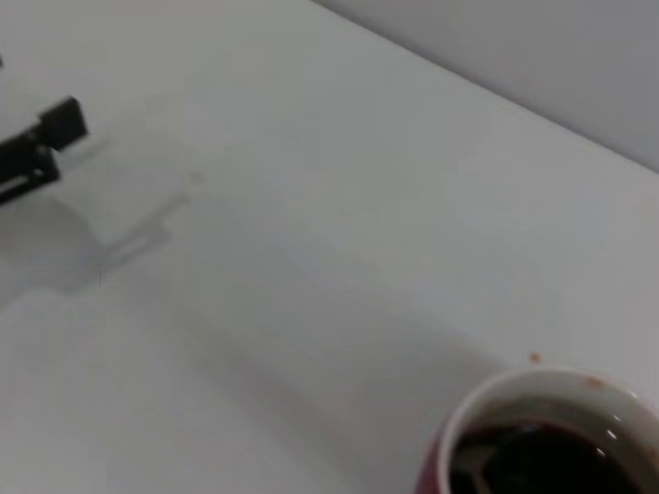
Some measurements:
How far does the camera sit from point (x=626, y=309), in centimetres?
36.3 cm.

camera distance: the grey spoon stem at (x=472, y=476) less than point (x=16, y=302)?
Yes.

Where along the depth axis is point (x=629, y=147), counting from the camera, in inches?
16.5 in.

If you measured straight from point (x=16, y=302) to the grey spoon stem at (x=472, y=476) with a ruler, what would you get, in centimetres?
24.0 cm.

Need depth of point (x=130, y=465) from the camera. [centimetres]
32.4 cm.

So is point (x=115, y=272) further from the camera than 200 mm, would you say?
Yes.

